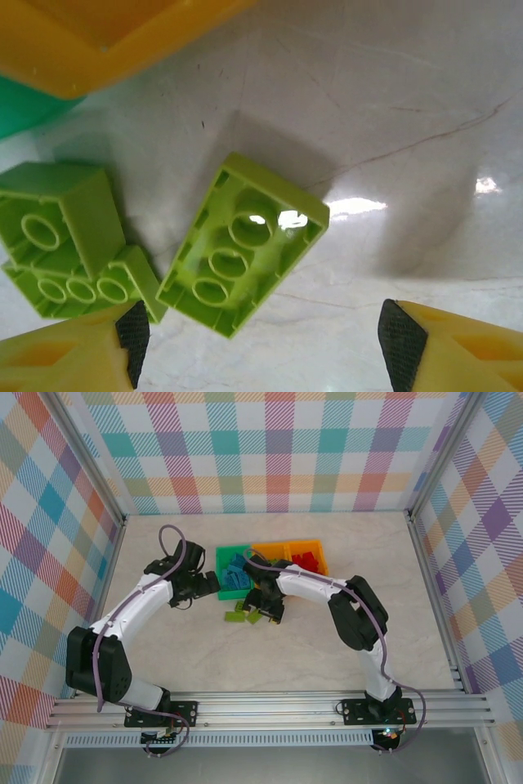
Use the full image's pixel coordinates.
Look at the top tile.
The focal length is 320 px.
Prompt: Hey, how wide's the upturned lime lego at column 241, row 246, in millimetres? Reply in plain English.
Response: The upturned lime lego at column 241, row 246 is approximately 31 mm in width.

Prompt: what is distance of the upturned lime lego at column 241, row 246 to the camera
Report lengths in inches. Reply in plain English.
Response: Relative to the camera, the upturned lime lego at column 241, row 246 sits at a depth of 3.7 in.

